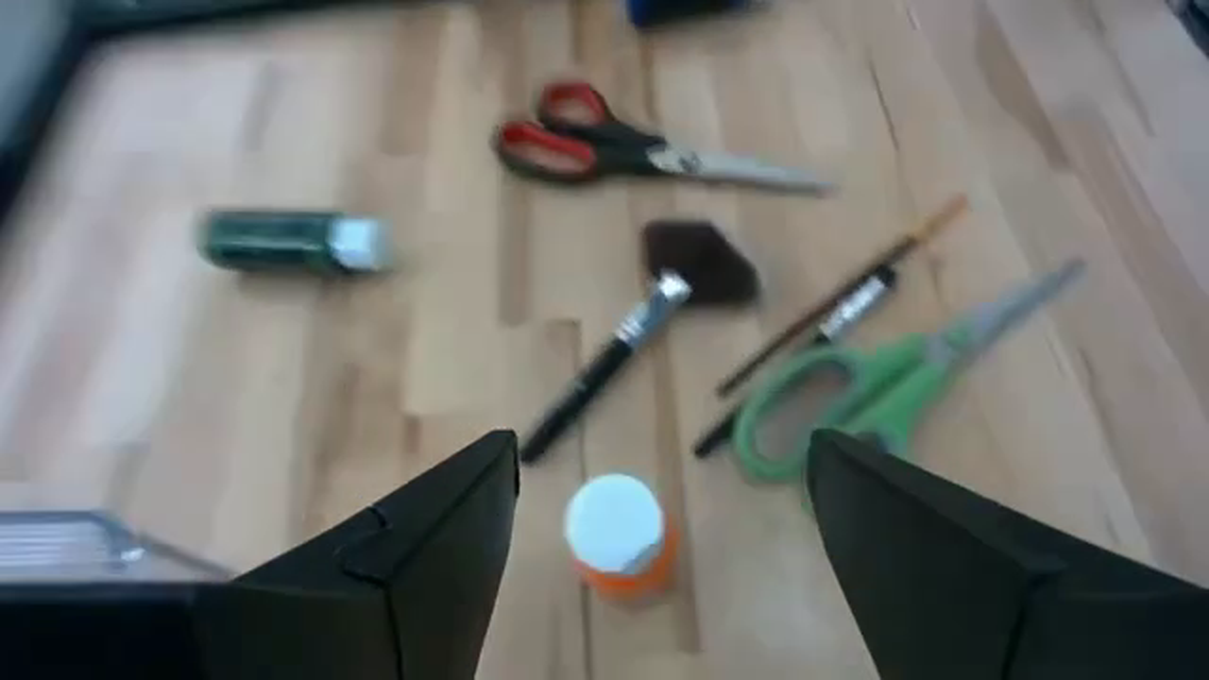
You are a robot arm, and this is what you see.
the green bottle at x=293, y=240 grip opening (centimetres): 3.1
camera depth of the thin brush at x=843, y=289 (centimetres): 29.5
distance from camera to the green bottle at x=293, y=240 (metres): 0.312
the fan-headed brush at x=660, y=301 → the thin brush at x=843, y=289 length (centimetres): 8.9
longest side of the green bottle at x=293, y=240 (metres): 0.099
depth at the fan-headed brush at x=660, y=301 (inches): 11.6
